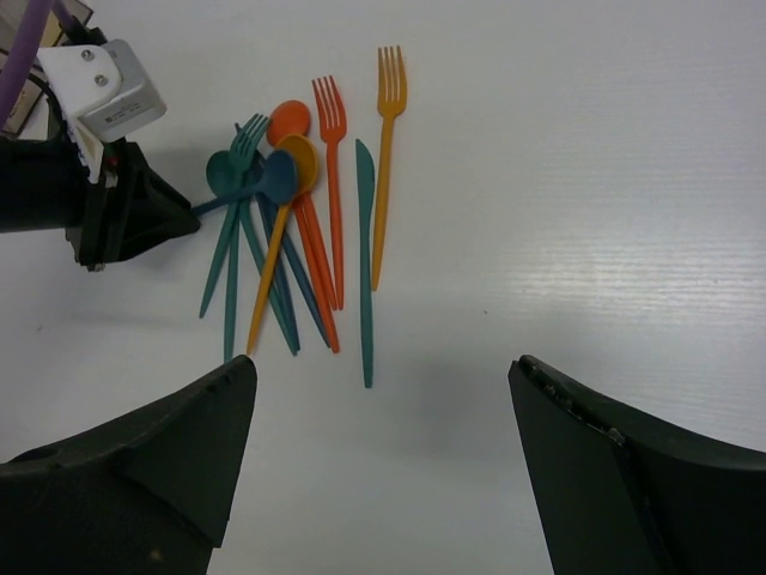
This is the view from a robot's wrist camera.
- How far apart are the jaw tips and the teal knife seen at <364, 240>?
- 21.5 cm
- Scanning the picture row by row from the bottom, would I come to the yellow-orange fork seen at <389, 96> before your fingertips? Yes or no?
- no
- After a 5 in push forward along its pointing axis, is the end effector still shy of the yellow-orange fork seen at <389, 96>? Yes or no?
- yes
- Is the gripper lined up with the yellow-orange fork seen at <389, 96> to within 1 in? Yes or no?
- no
